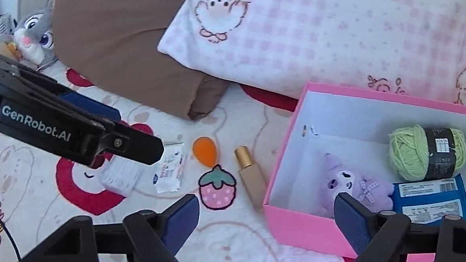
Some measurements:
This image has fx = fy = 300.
Exchanging the tissue pack with the green yarn ball, does the green yarn ball travel toward the image's left or right side?
left
Facing the camera, which way do I nudge the purple plush so it gets nearer the blue packet at (432, 203), my right or left?
left
Suppose a straight sweep across the picture passes the green yarn ball and then the gold bottle at (249, 175). Does it end on the left or right side?
left
Does a leftward nudge carry the purple plush away from the centre or toward the centre of the image?
toward the centre
